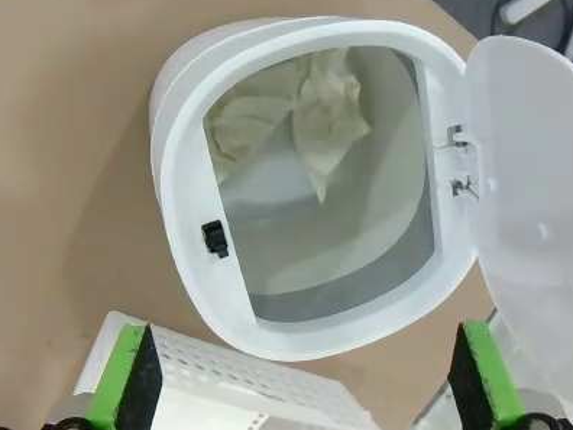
How much distance separates the camera from the white bin at x=287, y=312?
=> About 23.8 cm
If I'm looking through this camera, how far away is point x=49, y=120?
=> About 27.8 cm
Compare the depth of point x=238, y=19 and point x=193, y=188. Which is farther?
=> Point x=238, y=19
What is the depth value of point x=265, y=274?
=> About 35.1 cm
